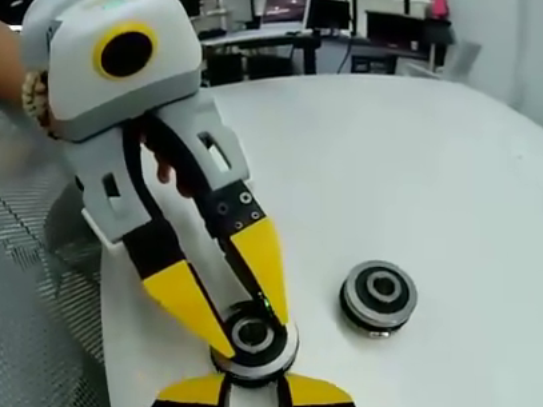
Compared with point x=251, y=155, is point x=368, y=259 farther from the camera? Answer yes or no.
no
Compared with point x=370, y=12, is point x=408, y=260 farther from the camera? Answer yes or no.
no
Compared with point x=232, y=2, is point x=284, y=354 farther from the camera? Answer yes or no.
no
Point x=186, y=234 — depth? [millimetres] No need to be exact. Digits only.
201
